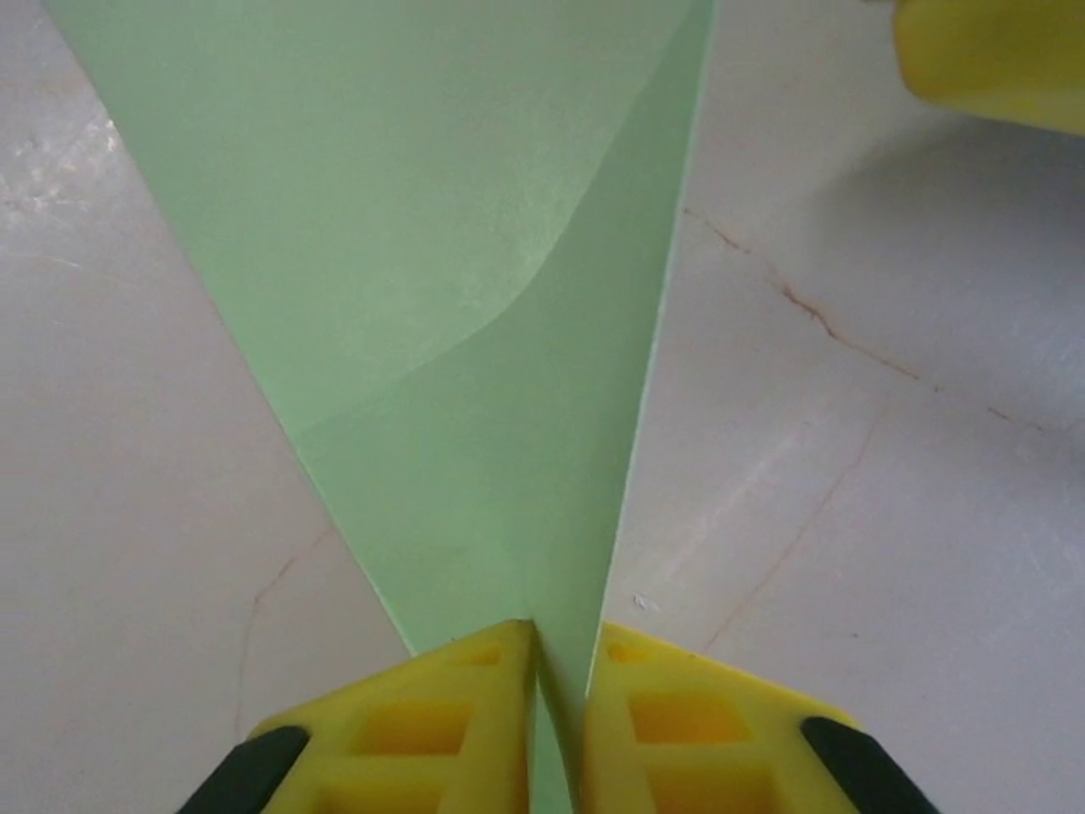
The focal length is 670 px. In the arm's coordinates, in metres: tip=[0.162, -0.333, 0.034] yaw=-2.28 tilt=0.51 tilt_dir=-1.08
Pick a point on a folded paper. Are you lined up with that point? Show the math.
Folded paper: pixel (458, 255)
Going straight down, the gripper lands at: (554, 654)
Gap right in the picture ≈ -0.012 m
Gap up in the picture ≈ 0.060 m
Picture right, in the arm's axes = (cos(yaw), sin(yaw)) = (cos(-2.28), sin(-2.28)) = (-0.651, -0.759)
Picture up, in the arm's axes = (-sin(yaw), cos(yaw)) = (0.759, -0.651)
Move = gap right · picture right + gap up · picture up = -0.012 · (-0.651, -0.759) + 0.060 · (0.759, -0.651) = (0.053, -0.030) m
New position = tip + move = (0.162, -0.333) + (0.053, -0.030) = (0.215, -0.363) m
Length of the move = √(0.053² + (-0.030)²) = 0.061 m
Lined up (within 0.02 m)? 0.061 ≥ 0.02, so no
